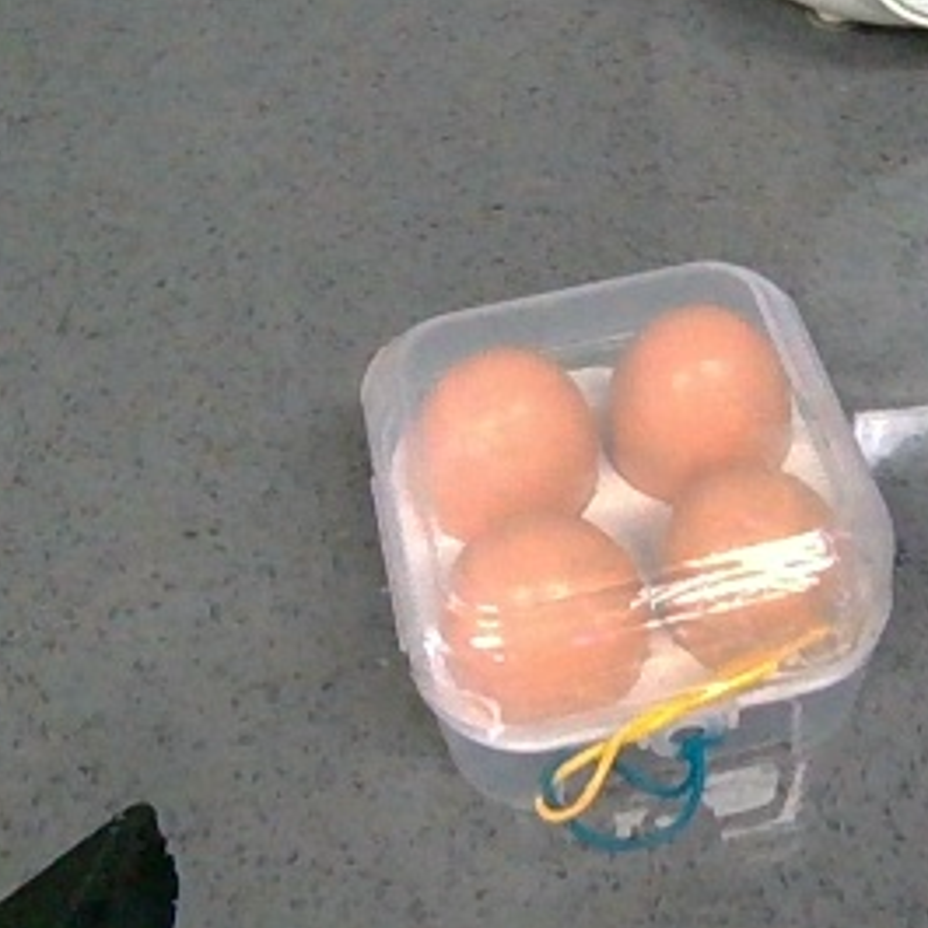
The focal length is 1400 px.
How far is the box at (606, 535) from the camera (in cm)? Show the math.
True size ~ 9.8 cm
Edge pixels: (390, 579), (871, 483)
Size in pixels = sqrt((871 - 390)**2 + (579 - 483)**2) = 490 px
Distance from the camera = focal length * true size / size in pixels = 1400 * 9.8 / 490 = 28.0 cm
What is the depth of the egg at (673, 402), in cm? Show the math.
True size ~ 3.8 cm
Edge pixels: (611, 402), (789, 402)
Size in pixels = 789 - 611 = 178 px
Distance from the camera = focal length * true size / size in pixels = 1400 * 3.8 / 178 = 29.9 cm
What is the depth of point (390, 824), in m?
0.303
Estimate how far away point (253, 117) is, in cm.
46.0
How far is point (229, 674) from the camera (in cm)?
32.7
